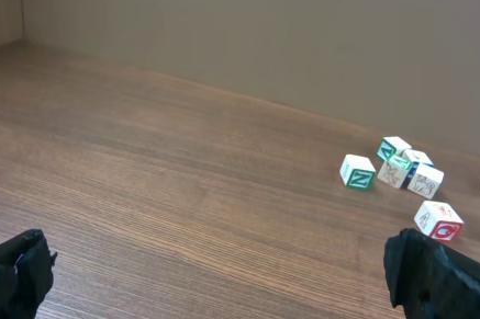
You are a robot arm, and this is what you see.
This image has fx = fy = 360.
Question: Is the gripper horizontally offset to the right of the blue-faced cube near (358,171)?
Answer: No

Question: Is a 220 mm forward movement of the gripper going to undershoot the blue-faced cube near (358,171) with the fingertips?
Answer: Yes

